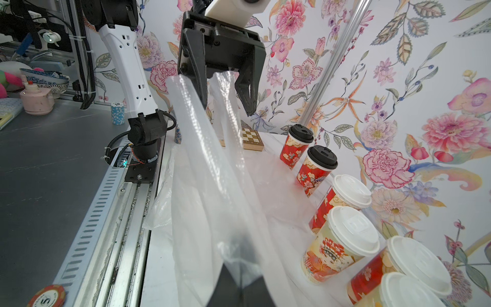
Q1. Actual length of the cup located at (346, 239), please. I need it in cm. Answer in JSON.
A1. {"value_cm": 17}

